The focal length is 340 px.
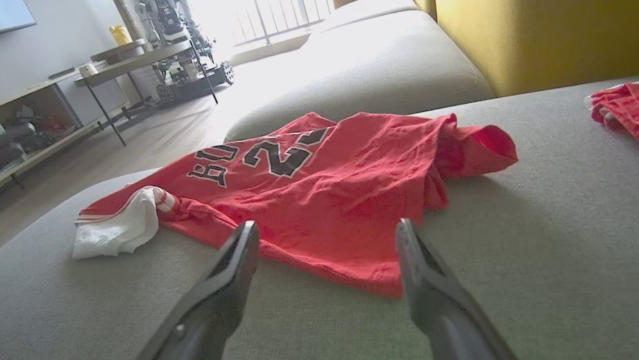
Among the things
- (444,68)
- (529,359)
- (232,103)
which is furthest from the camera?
(232,103)

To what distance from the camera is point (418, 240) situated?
3.81 inches

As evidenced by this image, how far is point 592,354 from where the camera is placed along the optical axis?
16.3cm

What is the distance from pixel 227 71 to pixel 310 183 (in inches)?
115.78

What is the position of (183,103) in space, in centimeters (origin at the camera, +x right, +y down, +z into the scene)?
(-111.8, -62.3, 286.1)

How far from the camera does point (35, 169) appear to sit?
248.8cm

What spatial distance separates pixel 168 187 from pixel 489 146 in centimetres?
33.9

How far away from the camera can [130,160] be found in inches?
78.88

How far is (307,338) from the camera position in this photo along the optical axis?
8.43 inches

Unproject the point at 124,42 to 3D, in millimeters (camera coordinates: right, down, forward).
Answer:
(-1665, -1171, 2930)

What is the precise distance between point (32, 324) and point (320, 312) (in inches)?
10.74

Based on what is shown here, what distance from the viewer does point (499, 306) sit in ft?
0.638

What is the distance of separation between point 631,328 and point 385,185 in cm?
15.9

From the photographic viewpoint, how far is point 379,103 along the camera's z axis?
2.176ft

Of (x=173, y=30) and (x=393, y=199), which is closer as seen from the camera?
(x=393, y=199)

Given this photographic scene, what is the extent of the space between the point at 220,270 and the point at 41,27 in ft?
11.353

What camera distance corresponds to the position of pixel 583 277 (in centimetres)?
19.3

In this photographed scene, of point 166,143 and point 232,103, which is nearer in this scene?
point 166,143

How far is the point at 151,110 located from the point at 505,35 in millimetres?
3038

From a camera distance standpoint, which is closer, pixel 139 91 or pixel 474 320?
pixel 474 320

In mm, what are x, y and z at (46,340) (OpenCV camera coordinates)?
(-226, 133, 283)

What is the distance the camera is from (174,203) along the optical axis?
359 mm

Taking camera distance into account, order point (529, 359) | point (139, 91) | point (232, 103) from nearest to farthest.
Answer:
point (529, 359) < point (232, 103) < point (139, 91)
